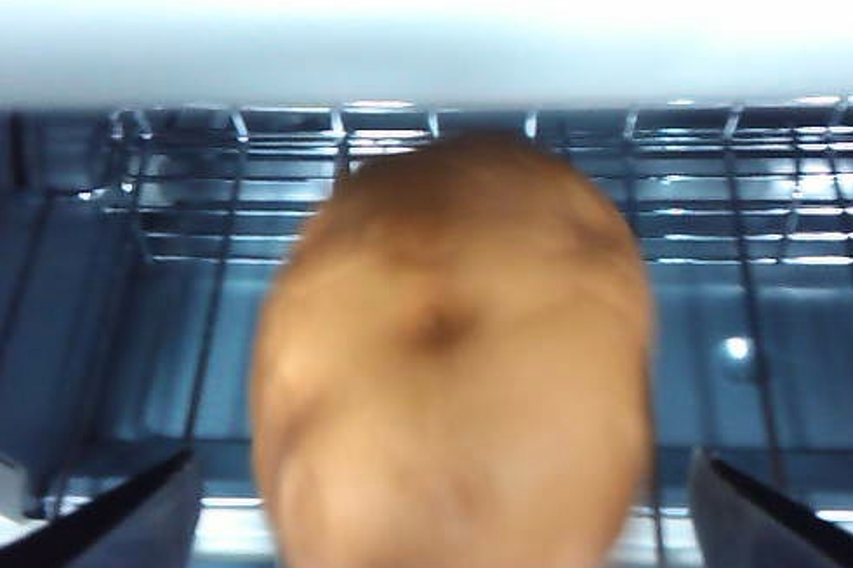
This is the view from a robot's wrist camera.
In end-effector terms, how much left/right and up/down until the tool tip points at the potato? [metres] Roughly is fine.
left: 0.00 m, then up: 0.03 m
